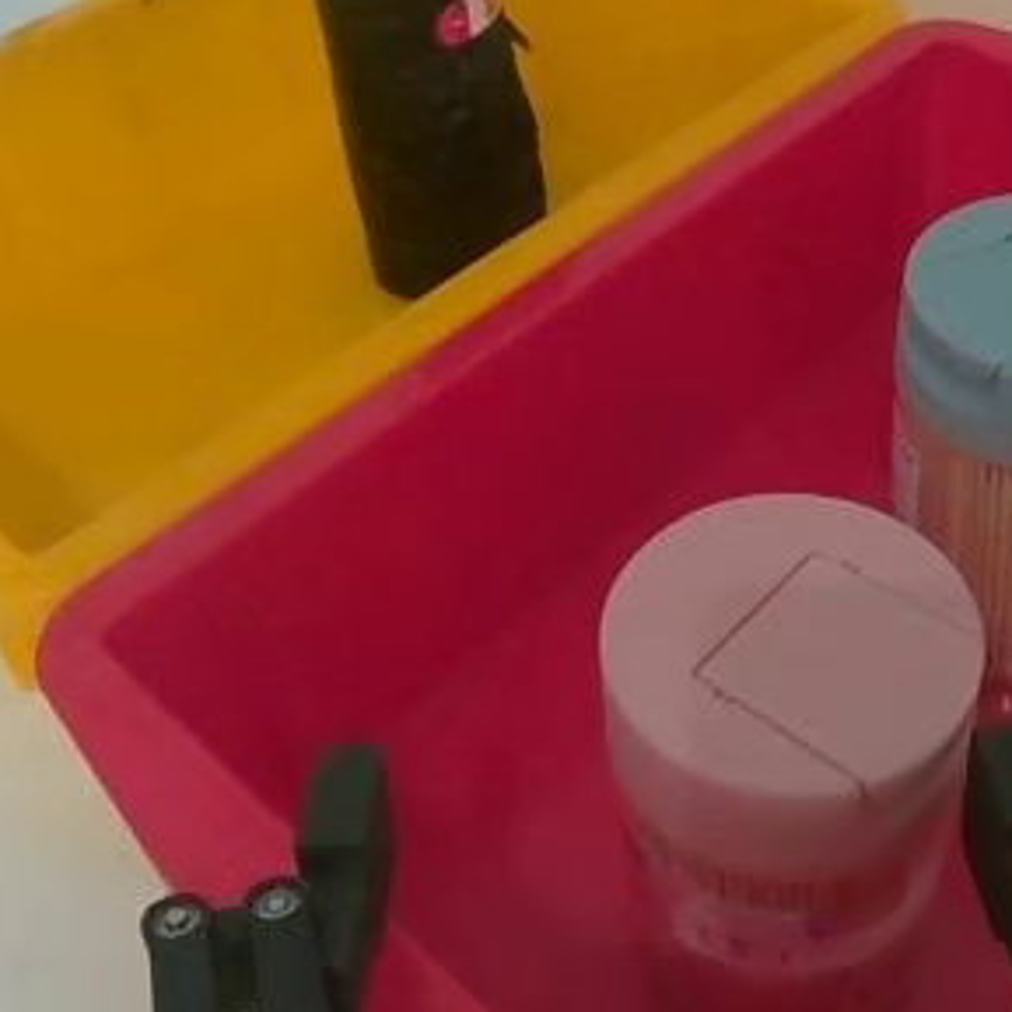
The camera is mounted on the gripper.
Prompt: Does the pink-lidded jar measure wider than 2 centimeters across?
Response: Yes.

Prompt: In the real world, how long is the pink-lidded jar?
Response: About 6.6 centimeters.

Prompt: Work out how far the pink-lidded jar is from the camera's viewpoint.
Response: About 17.2 centimeters.

